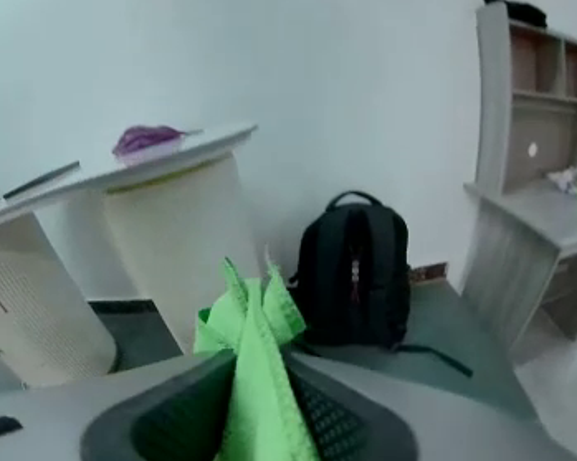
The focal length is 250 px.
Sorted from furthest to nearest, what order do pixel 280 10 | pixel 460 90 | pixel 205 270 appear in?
1. pixel 460 90
2. pixel 280 10
3. pixel 205 270

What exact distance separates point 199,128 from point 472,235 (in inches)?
44.28

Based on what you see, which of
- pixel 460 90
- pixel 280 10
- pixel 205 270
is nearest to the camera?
pixel 205 270

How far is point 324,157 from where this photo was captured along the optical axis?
2.524ft

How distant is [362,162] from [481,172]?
1.524 ft

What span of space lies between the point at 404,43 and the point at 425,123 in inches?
9.94

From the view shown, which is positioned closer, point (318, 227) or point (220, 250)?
point (220, 250)

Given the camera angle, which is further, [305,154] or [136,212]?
[305,154]

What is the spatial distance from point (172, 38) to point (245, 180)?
0.489 metres

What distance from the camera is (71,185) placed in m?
0.269

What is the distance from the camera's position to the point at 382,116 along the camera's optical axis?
0.721m

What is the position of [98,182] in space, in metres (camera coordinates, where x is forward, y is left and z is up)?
(0.272, 0.251, 0.066)

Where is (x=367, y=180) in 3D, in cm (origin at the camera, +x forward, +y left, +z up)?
(81.6, -26.5, 16.4)

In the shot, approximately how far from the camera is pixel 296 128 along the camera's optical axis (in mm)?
720

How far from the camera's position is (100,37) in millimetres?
522

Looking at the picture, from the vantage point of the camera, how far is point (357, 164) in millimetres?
787

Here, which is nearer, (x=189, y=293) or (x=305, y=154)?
(x=189, y=293)

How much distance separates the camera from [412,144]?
0.768m

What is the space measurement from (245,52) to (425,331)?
1.081 meters

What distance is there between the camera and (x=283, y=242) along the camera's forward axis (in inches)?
35.47

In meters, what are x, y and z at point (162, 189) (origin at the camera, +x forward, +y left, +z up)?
(0.353, 0.194, 0.066)

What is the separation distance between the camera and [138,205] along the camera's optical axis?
35.5 centimetres

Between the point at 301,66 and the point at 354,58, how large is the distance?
156 mm
